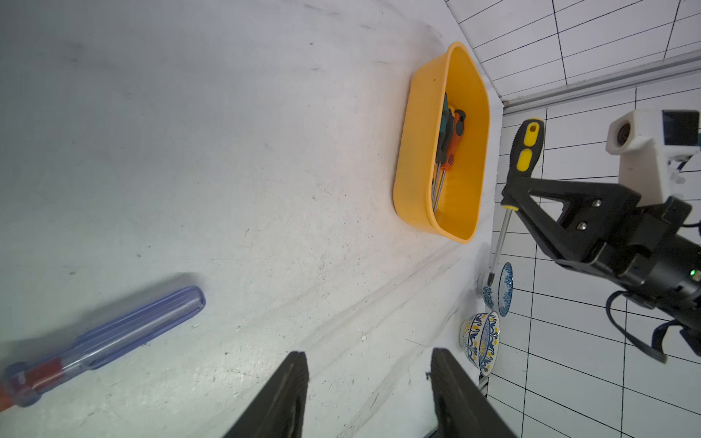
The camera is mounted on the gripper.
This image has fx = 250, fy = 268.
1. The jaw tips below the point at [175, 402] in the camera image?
no
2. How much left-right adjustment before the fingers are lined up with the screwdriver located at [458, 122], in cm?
16.6 cm right
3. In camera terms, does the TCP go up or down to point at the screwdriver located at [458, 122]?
up
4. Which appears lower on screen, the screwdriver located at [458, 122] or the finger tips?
the finger tips
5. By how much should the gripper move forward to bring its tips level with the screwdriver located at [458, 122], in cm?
37.4 cm
